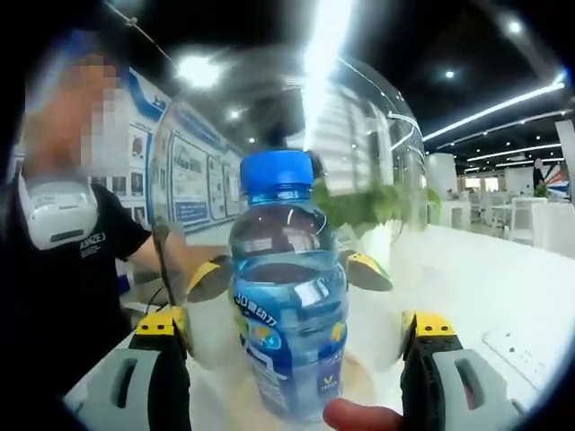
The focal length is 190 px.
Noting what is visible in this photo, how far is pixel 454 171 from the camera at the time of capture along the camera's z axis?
12.847 ft

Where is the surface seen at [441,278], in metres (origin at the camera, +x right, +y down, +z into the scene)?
(0.345, 0.137, 0.338)

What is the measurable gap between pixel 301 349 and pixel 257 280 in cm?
3.8

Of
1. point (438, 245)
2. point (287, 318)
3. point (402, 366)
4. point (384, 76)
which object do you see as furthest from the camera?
point (384, 76)

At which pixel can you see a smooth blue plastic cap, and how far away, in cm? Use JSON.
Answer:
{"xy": [276, 174], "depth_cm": 8.7}

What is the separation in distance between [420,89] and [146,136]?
380.9 centimetres

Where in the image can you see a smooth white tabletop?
(486, 270)

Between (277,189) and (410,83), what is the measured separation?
330.9 centimetres

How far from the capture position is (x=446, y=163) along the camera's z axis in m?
4.073

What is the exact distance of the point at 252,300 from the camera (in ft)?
0.239

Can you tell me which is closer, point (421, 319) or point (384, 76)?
point (421, 319)

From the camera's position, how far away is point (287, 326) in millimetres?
70

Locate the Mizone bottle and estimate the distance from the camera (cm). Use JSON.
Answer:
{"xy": [289, 314], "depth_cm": 7.0}

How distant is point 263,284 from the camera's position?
75 millimetres

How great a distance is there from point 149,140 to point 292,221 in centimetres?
225.0

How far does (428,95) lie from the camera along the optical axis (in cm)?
206.4

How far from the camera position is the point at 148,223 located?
147.6 cm

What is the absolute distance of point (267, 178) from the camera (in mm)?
87

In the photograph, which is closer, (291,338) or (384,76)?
(291,338)

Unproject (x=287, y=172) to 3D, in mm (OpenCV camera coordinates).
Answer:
(-4, -23, 87)
